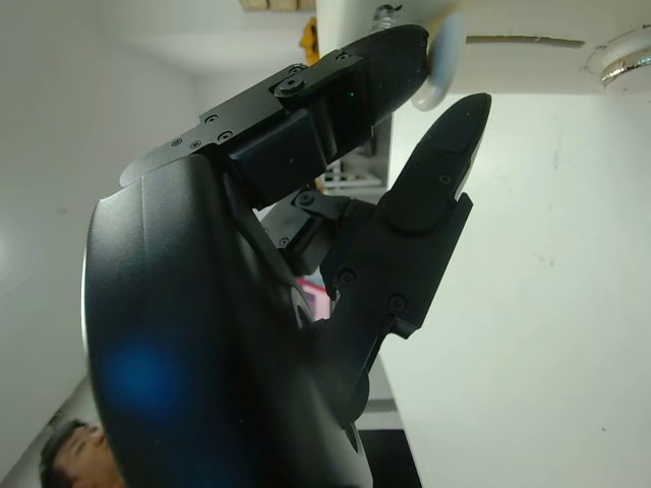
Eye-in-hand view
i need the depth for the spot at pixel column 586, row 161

7.7 inches

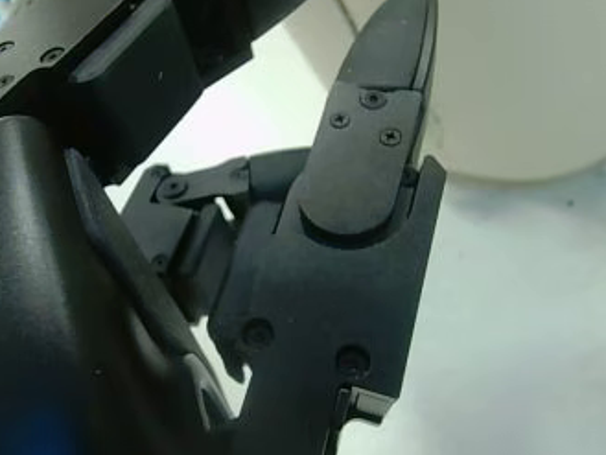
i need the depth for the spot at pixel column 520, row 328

6.1 inches

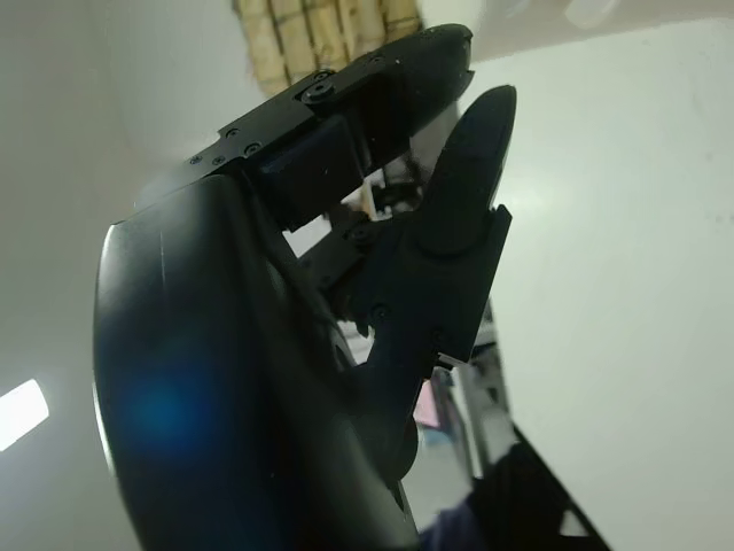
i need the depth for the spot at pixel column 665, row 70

8.9 inches

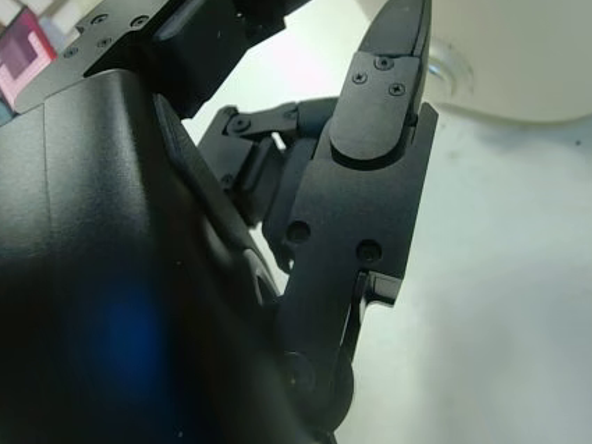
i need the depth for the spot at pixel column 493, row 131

6.9 inches

